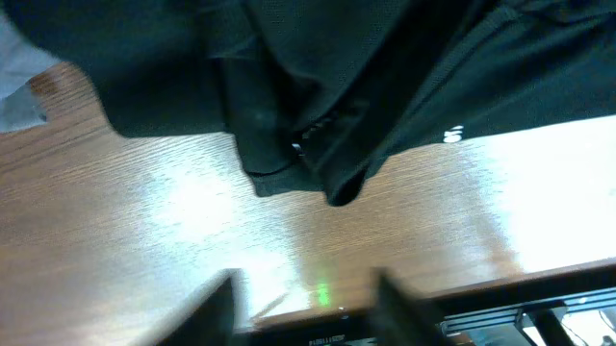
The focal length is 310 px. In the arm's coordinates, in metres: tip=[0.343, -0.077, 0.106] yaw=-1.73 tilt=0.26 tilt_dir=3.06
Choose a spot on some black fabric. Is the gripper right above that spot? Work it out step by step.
Black fabric: at (341, 82)
Spot straight below the gripper: (304, 132)
Gap right in the picture ≈ 0.017 m
Gap up in the picture ≈ 0.028 m
Picture right, in the arm's axes = (cos(yaw), sin(yaw)) = (cos(-1.73), sin(-1.73)) = (-0.159, -0.987)
Picture up, in the arm's axes = (-sin(yaw), cos(yaw)) = (0.987, -0.159)
Move = gap right · picture right + gap up · picture up = 0.017 · (-0.159, -0.987) + 0.028 · (0.987, -0.159) = (0.025, -0.021) m
Goal = tip + move = (0.343, -0.077) + (0.025, -0.021) = (0.368, -0.098) m
Distance to move = √(0.025² + (-0.021)²) = 0.033 m
Lined up (within 0.02 m)? 0.033 ≥ 0.02, so no
